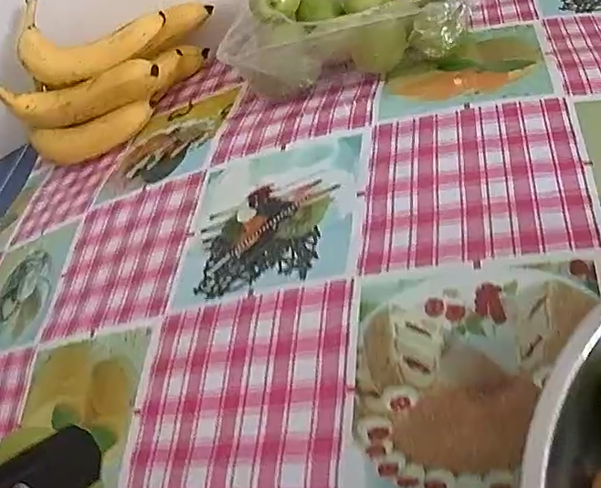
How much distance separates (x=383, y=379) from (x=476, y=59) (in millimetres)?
254

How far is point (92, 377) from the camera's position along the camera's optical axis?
32.8cm

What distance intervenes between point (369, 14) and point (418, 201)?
15.2cm

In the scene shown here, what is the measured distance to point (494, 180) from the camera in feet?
0.955

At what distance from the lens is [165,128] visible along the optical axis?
1.643 feet

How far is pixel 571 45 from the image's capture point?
355 millimetres

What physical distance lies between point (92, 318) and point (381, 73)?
0.867 feet

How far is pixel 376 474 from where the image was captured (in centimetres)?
21.2

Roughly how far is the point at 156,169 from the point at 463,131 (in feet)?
0.794

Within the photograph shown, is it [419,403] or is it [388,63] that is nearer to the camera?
[419,403]

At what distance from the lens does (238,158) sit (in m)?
0.400

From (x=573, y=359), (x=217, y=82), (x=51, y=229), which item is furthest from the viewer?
(x=217, y=82)

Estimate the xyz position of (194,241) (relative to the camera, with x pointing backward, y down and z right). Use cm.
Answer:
(-36.5, -0.4, -7.0)

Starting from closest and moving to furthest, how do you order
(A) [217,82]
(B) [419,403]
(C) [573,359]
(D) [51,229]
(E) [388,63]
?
(C) [573,359] < (B) [419,403] < (E) [388,63] < (D) [51,229] < (A) [217,82]

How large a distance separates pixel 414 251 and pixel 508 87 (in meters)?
0.142

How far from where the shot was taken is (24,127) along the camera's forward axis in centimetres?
67.3

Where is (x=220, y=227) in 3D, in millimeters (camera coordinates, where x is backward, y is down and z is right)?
(-362, -12, -52)

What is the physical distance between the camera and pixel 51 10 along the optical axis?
536 mm

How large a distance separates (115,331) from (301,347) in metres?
0.141

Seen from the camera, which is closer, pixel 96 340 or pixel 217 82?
pixel 96 340

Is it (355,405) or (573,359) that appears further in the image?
(355,405)

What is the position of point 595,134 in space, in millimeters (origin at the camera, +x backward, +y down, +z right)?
(-286, -71, 160)

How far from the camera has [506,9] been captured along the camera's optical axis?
419 mm
